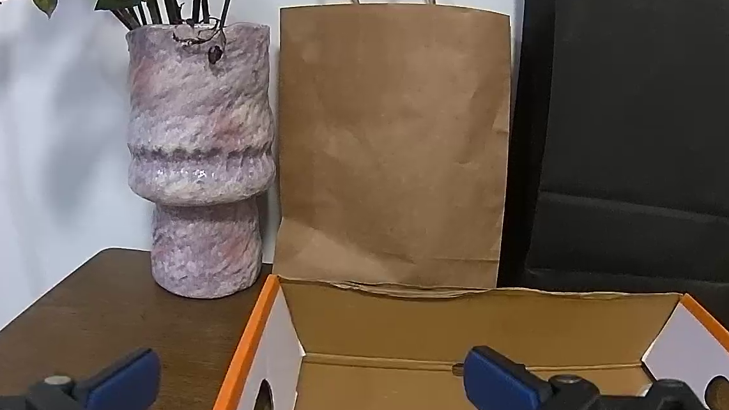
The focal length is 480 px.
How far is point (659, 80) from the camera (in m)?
0.30
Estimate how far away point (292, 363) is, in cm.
31.9
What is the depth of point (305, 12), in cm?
40.4
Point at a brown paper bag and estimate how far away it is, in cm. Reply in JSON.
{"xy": [395, 96], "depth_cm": 39.4}
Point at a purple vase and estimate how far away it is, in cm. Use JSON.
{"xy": [200, 134], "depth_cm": 36.8}
